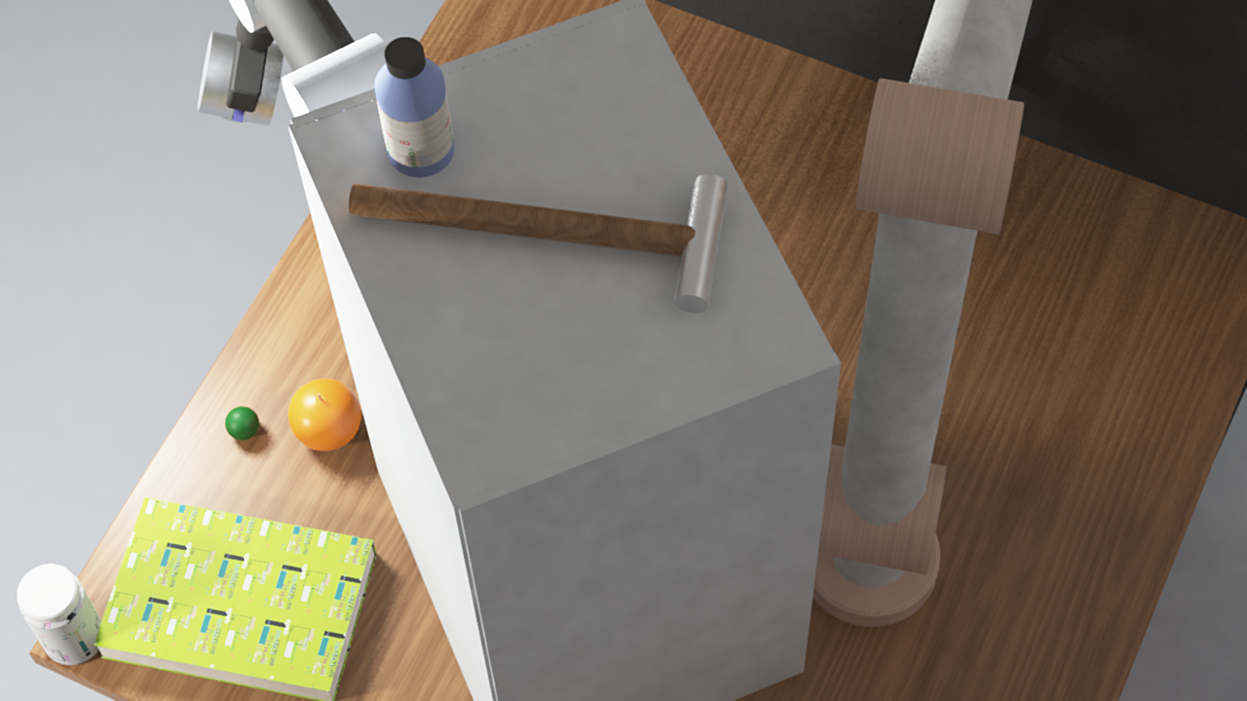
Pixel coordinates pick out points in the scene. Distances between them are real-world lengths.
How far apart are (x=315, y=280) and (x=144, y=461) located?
0.78 m

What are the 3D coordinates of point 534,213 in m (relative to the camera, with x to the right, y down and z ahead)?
(-0.069, -0.106, 1.810)

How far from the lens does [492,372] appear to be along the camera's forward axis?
1.77 m

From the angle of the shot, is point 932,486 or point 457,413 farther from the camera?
point 932,486

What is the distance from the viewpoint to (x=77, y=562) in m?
3.16

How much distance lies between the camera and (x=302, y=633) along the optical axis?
7.616 ft

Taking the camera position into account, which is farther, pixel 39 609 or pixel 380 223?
pixel 39 609

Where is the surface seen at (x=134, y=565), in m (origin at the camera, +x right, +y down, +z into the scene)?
(-0.493, 0.217, 2.362)

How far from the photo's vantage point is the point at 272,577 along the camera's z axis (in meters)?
2.35

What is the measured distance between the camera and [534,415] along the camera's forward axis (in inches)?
69.05

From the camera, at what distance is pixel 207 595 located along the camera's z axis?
92.27 inches

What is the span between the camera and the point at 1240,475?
318.6 centimetres

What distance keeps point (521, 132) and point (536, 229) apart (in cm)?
10.7

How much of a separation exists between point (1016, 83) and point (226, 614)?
1019mm

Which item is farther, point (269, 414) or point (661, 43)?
point (269, 414)

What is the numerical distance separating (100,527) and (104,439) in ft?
0.44

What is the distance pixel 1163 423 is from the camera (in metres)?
2.45

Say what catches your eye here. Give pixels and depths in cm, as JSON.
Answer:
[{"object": "bottle", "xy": [414, 110], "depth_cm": 178.0}, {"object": "ball", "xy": [242, 423], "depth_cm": 243.8}]
